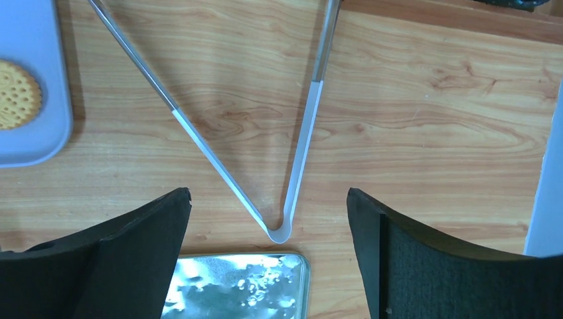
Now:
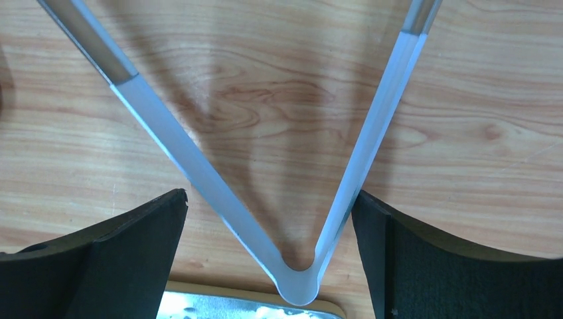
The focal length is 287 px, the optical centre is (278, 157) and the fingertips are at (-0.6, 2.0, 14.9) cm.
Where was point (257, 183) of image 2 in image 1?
[243, 169]
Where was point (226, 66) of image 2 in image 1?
[223, 100]
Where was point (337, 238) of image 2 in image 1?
[295, 202]
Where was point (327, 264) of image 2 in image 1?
[291, 221]
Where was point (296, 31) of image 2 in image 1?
[260, 82]
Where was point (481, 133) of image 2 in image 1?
[355, 129]
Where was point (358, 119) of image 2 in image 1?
[295, 125]
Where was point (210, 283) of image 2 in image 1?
[211, 250]
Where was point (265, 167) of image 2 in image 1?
[247, 158]
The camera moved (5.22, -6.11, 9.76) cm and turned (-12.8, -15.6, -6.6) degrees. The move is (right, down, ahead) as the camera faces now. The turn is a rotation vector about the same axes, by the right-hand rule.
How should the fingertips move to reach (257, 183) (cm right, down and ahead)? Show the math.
Match in image 1: (243, 169)
Lens distortion: small
With the camera's turn undone = (243, 169) rotated by (12.8, 15.6, 6.6) degrees = (324, 104)
Shift in y = 104 - 183 = -79 px
Pixels from centre = 104 - 157 = -53 px
Depth = (focal length · move down - pixels from centre · move ahead) / shift = (287 · (-6.11) - (-53) · 9.76) / (-79) = (-1753.57 - (-517.28)) / (-79) = -1236.29 / (-79) = 15.6 cm
Right of the camera = (x - centre x) · depth / focal length = (257 - 278) · 15.6 / 287 = -1.1 cm
Down from the camera = (y - centre y) · depth / focal length = (183 - 157) · 15.6 / 287 = 1.4 cm
Offset = (right, down, depth) - fingertips = (-1.1, 1.4, 15.6) - (-0.6, 2.0, 14.9) = (-0.5, -0.6, 0.7) cm
Between the fingers? maybe
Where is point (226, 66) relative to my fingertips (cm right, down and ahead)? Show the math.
Match in image 1: (223, 100)
Lens distortion: small
With the camera's turn undone = (223, 100) rotated by (12.8, 15.6, 6.6) degrees = (312, 28)
Shift in x = 312 - 226 = 86 px
Pixels from centre = 312 - 278 = 34 px
Depth = (focal length · move right - pixels from centre · move ahead) / shift = (287 · 5.22 - 34 · 9.76) / 86 = (1498.14 - 331.84) / 86 = 1166.3 / 86 = 13.6 cm
Right of the camera = (x - centre x) · depth / focal length = (226 - 278) · 13.6 / 287 = -2.5 cm
Down from the camera = (y - centre y) · depth / focal length = (66 - 157) · 13.6 / 287 = -4.3 cm
Offset = (right, down, depth) - fingertips = (-2.5, -4.3, 13.6) - (-0.6, 2.0, 14.9) = (-1.9, -6.3, -1.3) cm
Between the fingers? no
